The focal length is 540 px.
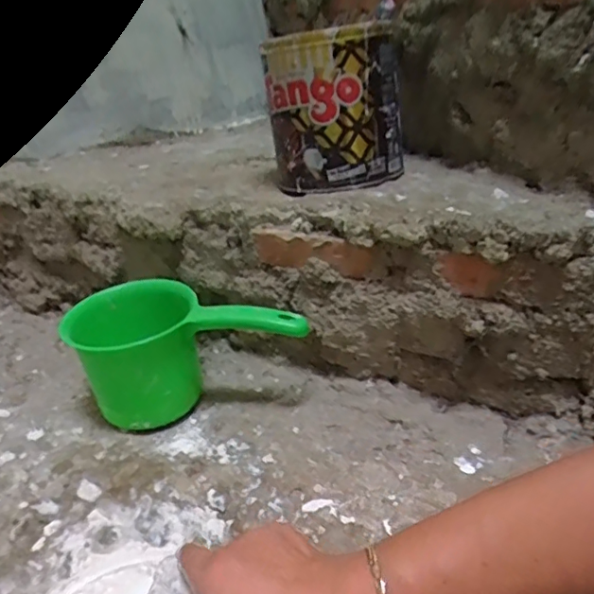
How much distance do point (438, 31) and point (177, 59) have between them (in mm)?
491

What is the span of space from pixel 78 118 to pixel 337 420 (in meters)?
0.668

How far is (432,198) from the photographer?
1.709 ft

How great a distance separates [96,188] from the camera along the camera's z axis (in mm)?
666

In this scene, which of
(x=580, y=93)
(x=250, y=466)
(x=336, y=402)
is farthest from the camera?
(x=336, y=402)

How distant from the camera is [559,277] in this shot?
1.468ft

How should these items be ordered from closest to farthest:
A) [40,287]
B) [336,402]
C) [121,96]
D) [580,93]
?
[580,93] → [336,402] → [40,287] → [121,96]

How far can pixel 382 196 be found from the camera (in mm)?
556

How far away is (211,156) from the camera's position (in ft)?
2.680

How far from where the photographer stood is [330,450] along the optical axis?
54.2cm

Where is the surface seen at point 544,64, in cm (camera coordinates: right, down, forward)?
(21.0, -19.8, 46.2)

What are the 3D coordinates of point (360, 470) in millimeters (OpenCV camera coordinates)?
(61, 166, 518)

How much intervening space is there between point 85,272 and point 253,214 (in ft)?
0.997

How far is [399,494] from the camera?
1.603 ft

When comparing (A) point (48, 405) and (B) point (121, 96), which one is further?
(B) point (121, 96)

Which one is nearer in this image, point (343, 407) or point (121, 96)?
point (343, 407)

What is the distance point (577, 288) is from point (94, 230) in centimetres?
54.1

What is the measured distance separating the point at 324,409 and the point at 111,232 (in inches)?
13.31

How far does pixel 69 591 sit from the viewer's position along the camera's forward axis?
0.417m

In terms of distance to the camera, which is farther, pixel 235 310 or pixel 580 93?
pixel 235 310

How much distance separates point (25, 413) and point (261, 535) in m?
0.389

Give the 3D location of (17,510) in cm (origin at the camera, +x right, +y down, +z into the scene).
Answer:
(-25.9, 19.8, 50.4)

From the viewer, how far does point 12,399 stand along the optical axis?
0.647m
